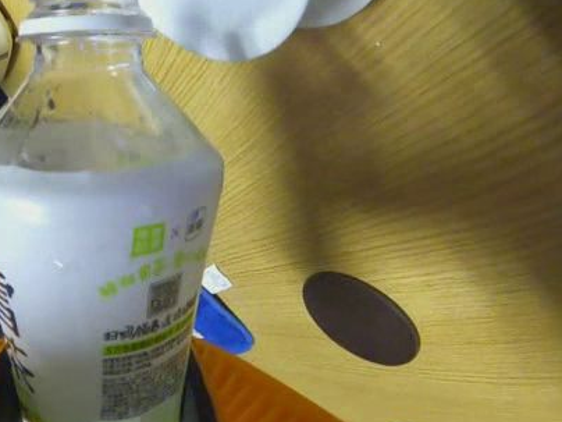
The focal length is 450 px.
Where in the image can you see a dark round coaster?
(360,319)

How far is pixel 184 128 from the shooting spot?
89 millimetres

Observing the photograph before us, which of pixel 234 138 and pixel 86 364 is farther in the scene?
pixel 234 138

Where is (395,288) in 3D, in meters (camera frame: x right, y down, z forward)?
(0.077, 0.056, 0.278)

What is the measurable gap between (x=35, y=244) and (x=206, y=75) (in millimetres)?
218

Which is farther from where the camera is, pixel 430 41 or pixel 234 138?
pixel 234 138

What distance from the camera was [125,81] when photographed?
0.084 meters

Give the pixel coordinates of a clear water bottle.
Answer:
[92, 206]

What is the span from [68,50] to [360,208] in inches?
7.91

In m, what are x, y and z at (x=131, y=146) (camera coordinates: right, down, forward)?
(-0.027, -0.013, 0.078)

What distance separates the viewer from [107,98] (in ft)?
0.265

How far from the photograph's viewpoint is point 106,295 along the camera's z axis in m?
0.079

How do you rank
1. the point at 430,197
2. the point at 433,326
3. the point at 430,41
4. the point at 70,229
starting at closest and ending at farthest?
the point at 70,229 → the point at 430,41 → the point at 430,197 → the point at 433,326

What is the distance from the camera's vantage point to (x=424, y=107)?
0.606 ft

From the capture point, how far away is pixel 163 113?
0.285 feet

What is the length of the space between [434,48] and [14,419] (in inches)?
7.95

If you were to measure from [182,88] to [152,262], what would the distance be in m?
0.236

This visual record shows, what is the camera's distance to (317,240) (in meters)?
0.301

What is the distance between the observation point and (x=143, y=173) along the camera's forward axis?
0.076 m
